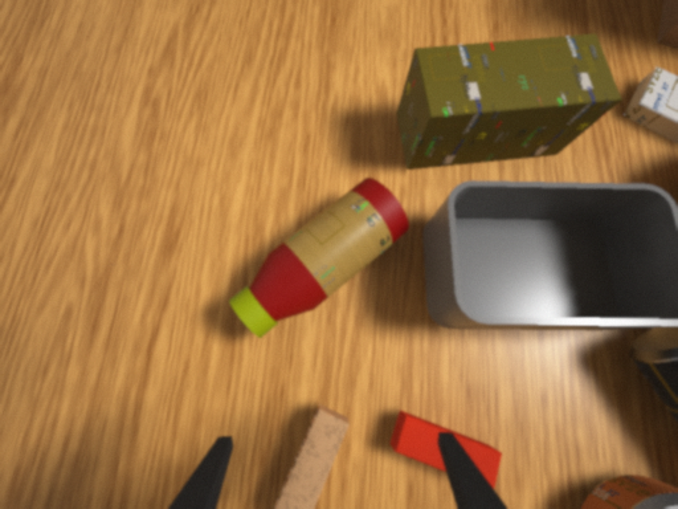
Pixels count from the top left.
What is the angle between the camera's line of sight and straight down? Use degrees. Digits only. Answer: 15
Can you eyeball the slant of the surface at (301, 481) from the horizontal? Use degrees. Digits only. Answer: 0
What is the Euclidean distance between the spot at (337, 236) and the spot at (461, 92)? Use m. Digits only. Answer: 0.115
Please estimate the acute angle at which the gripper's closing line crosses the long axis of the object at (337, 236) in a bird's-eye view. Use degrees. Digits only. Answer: 40
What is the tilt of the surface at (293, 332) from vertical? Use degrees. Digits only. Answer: 90
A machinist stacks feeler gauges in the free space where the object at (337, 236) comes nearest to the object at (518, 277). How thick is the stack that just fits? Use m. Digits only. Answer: 0.016
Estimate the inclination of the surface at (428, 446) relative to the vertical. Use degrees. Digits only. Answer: 90
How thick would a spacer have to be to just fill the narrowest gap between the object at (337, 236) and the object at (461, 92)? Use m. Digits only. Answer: 0.042
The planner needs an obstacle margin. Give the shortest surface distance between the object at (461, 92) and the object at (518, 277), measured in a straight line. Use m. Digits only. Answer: 0.039
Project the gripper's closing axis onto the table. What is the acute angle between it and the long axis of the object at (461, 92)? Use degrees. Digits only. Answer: 6
